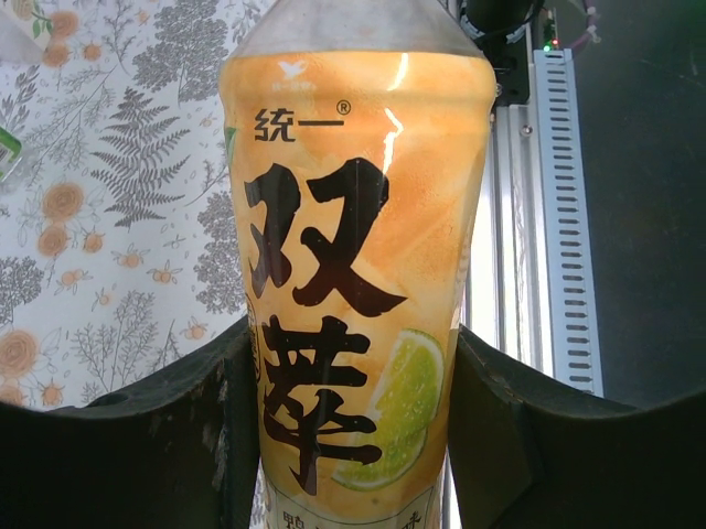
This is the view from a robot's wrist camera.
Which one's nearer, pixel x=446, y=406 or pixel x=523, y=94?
pixel x=446, y=406
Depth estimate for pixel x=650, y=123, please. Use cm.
about 42.8 centimeters
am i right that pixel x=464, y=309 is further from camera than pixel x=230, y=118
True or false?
true
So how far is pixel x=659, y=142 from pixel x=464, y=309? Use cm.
about 26.2 centimeters
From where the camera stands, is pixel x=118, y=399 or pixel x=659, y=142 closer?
pixel x=118, y=399
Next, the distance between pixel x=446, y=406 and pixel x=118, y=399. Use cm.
about 7.1 centimeters
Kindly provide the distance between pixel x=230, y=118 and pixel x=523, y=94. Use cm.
about 42.4 centimeters
